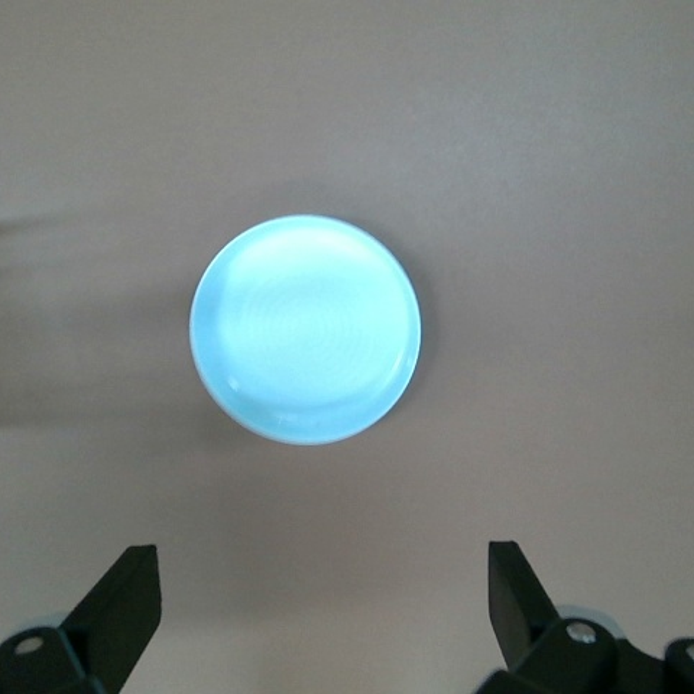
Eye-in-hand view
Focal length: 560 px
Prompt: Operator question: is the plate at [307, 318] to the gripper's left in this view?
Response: yes

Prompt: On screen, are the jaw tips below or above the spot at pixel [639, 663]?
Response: above

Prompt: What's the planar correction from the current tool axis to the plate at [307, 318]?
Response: 3.0 cm left, 5.0 cm up

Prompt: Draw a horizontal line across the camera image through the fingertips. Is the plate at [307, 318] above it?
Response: yes

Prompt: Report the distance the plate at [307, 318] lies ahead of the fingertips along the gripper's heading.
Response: 30.3 cm

